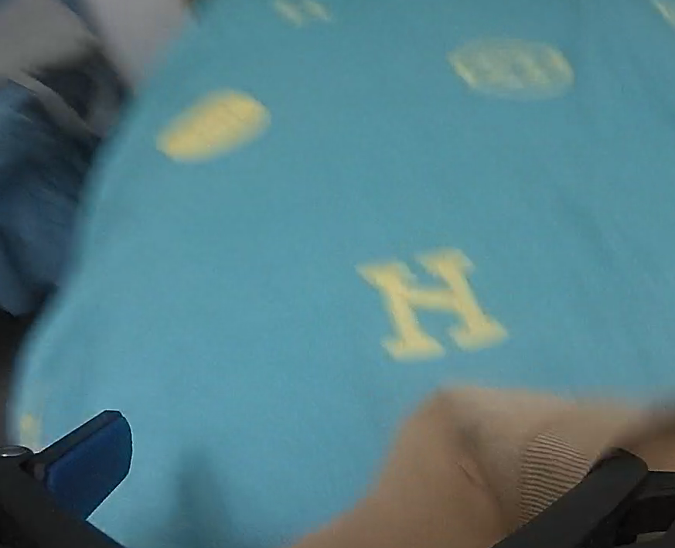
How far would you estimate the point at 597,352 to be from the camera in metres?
0.14

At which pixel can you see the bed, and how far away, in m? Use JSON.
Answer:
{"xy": [383, 175], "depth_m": 0.216}

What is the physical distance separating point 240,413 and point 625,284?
118 millimetres

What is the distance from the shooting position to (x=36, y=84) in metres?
0.47

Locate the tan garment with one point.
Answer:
(498, 484)

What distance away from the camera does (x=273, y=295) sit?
182 mm

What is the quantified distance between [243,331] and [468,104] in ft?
0.47

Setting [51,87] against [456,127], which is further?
[51,87]

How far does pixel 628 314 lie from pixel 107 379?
0.16m

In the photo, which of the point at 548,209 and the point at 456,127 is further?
the point at 456,127

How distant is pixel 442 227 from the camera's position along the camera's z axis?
0.617 ft

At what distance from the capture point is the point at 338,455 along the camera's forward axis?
13.7 cm

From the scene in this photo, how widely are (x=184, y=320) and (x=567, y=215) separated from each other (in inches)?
5.20

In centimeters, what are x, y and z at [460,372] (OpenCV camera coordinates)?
(3.2, 2.6, 14.7)

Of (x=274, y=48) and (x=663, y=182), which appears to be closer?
(x=663, y=182)

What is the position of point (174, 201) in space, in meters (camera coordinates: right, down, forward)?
(-0.069, -0.031, 0.234)

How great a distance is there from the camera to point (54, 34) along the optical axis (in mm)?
485

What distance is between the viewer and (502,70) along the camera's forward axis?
10.30 inches

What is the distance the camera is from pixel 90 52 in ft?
1.79
